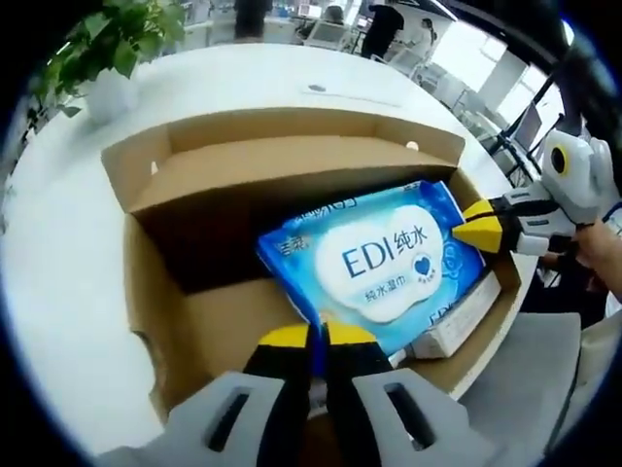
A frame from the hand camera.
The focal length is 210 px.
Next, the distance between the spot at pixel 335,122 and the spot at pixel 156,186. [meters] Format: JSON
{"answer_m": 0.237}
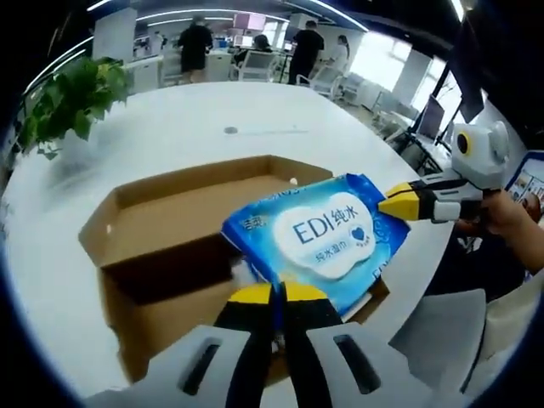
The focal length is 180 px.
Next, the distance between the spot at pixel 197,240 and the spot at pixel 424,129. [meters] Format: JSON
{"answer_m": 1.028}
